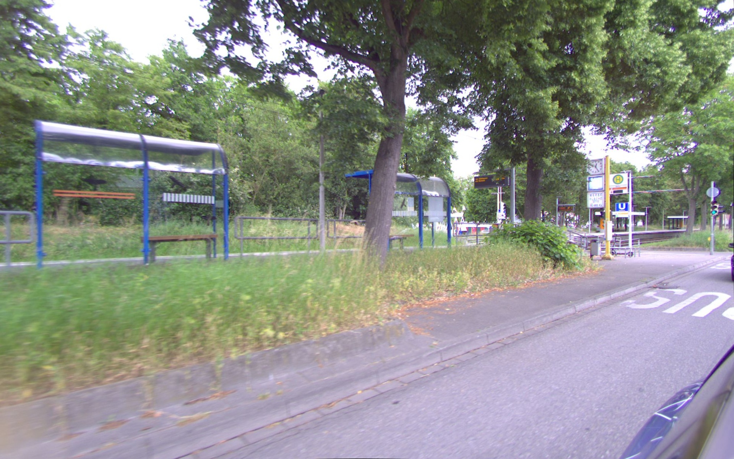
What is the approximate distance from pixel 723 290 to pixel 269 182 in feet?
66.3

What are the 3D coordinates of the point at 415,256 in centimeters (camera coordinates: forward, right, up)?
(881, 123, -71)

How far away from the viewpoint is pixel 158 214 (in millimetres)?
18653

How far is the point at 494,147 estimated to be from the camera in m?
11.1

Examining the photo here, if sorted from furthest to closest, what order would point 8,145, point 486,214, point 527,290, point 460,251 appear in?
point 486,214, point 8,145, point 460,251, point 527,290

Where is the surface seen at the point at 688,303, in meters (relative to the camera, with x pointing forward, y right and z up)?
(7.49, 6.44, -1.50)

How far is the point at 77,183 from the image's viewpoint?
16460 millimetres

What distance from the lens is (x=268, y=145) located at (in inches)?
874

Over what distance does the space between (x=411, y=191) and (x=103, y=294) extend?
885 cm

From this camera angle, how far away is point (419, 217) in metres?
12.1

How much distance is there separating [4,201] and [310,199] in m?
14.7

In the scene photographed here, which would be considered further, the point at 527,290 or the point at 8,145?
the point at 8,145

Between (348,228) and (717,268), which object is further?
(717,268)

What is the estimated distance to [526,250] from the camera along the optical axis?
10.6 m

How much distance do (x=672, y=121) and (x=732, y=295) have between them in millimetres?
23225

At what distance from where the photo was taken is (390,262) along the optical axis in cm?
759

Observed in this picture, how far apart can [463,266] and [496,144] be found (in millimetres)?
4155

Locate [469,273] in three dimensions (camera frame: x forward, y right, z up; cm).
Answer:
(748, 212, -91)

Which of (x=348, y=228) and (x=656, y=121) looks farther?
(x=656, y=121)

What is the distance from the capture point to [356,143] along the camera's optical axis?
7381mm

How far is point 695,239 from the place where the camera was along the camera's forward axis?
89.4 feet

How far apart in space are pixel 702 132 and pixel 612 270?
21877mm

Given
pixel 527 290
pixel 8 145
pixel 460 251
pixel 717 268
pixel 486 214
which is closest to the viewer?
pixel 527 290
